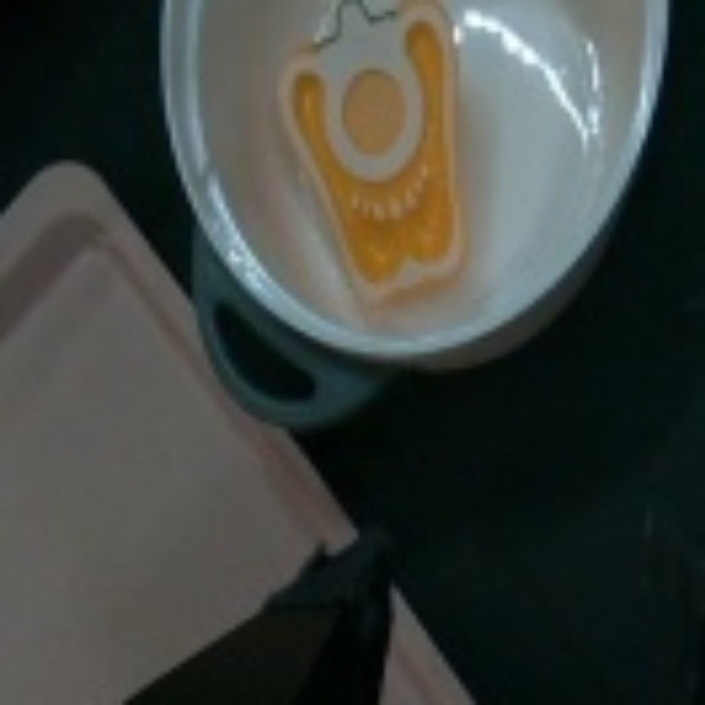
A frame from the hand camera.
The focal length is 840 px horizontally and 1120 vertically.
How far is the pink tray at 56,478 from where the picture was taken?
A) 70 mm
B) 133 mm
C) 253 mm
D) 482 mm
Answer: C
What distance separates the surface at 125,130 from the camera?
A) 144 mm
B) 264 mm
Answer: B
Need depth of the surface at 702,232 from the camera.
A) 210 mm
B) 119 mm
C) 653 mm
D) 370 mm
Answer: A
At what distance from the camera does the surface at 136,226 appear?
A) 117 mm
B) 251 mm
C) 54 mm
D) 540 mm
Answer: B
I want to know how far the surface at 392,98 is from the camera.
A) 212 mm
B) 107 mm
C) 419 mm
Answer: A
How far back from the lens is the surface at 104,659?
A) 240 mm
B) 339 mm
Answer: A
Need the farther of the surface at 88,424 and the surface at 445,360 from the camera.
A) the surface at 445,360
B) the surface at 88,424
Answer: B
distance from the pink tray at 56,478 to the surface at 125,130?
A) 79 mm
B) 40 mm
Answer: A
